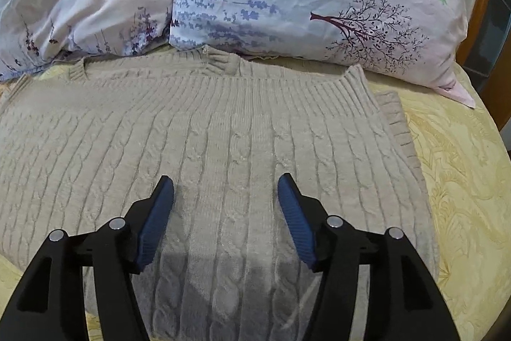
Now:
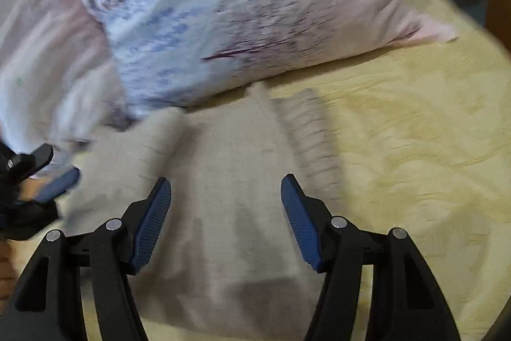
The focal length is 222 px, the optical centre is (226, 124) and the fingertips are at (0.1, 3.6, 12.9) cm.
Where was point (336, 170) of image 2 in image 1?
[422, 170]
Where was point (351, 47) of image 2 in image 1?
[418, 76]
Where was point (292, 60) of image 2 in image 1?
[381, 62]
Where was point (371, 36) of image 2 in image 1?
[433, 76]
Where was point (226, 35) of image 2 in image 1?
[348, 6]
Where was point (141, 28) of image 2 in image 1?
out of view
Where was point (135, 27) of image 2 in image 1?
out of view
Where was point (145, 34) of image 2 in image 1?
out of view
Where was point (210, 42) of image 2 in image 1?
[331, 3]
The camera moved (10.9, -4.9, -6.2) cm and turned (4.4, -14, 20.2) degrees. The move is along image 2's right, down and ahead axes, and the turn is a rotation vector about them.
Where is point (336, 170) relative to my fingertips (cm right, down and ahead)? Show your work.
Same point in image 1: (422, 170)
Lens distortion: too large to triangulate
Depth by eye ≈ 14.4 cm
Right of the camera ≈ 7.9 cm
Down from the camera ≈ 3.4 cm
Offset = (right, down, depth) − fingertips = (7.9, 3.4, 14.4) − (0.1, 3.6, 12.9) = (7.8, -0.2, 1.5) cm
Between the fingers? no
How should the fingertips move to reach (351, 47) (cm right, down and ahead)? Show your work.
Same point in image 1: (418, 76)
Lens distortion: too large to triangulate
Depth by eye ≈ 19.8 cm
Right of the camera ≈ 13.2 cm
Down from the camera ≈ -8.1 cm
Offset = (right, down, depth) − fingertips = (13.2, -8.1, 19.8) − (0.1, 3.6, 12.9) = (13.1, -11.7, 6.9) cm
Between the fingers? no
